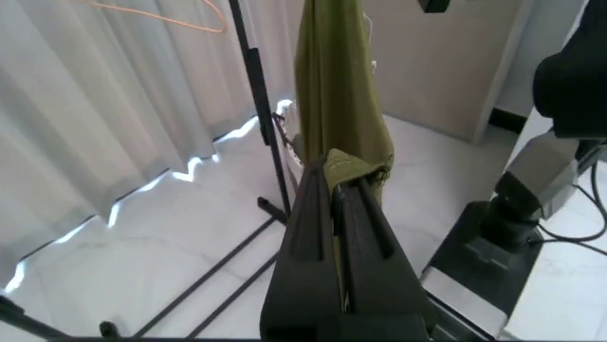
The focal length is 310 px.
[request] which one closer to camera, pixel (273, 247) or pixel (136, 159)?
A: pixel (273, 247)
B: pixel (136, 159)
[reply] A
[request] Which has more distance from the camera: pixel (202, 100) or pixel (213, 303)?
A: pixel (213, 303)
B: pixel (202, 100)
[reply] B
[request] What depth does the camera see pixel (189, 285) at?
A: 1.1m
B: 0.8m
[reply] A
[request] What's nearer the camera in this picture, pixel (57, 323) or pixel (198, 60)?
A: pixel (198, 60)
B: pixel (57, 323)
[reply] B
